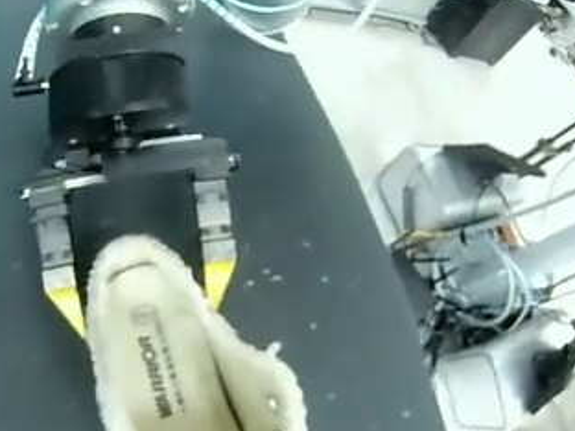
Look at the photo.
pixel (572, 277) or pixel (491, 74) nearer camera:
Pixel (572, 277).
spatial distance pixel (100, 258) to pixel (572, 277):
100.5 cm.
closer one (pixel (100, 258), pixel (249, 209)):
Pixel (100, 258).
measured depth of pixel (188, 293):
22.5 cm.
